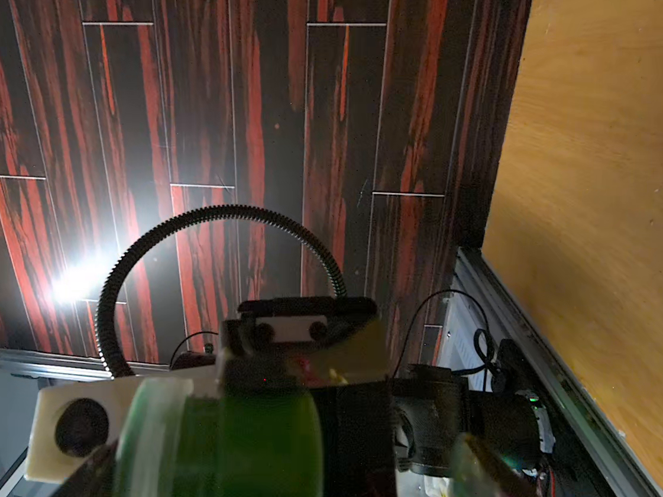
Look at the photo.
Query: The lid located at (146, 458) on the left side of the tool?
Result: yes
